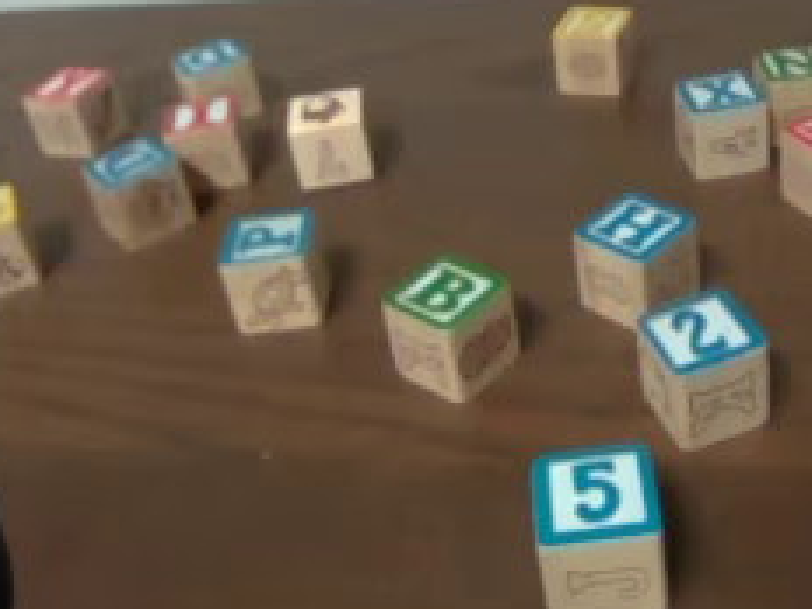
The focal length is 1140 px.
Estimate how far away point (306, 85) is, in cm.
55.6
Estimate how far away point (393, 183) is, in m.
0.468
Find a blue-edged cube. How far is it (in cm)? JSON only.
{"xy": [642, 236], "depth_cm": 36.2}
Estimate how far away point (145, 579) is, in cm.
30.8
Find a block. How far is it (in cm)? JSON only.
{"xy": [603, 551], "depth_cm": 26.6}
